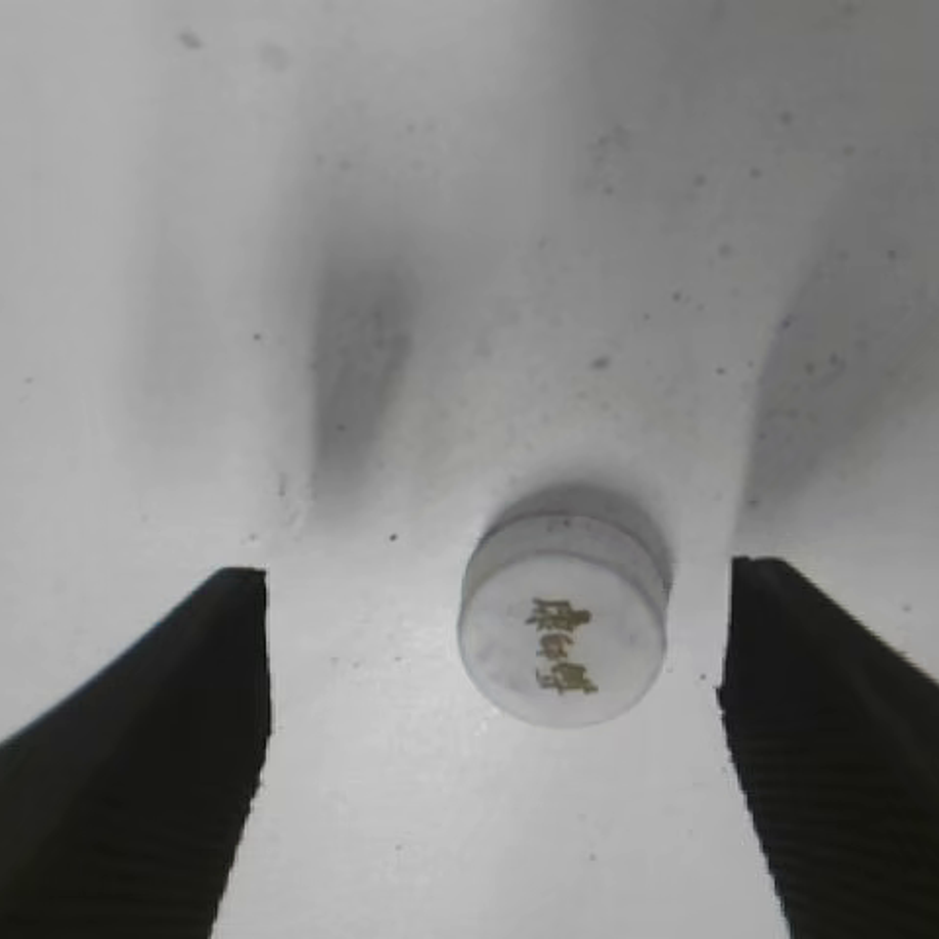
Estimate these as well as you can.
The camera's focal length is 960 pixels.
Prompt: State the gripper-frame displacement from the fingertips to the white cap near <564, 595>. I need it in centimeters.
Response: right by 0.9, up by 0.1, forward by 0.8

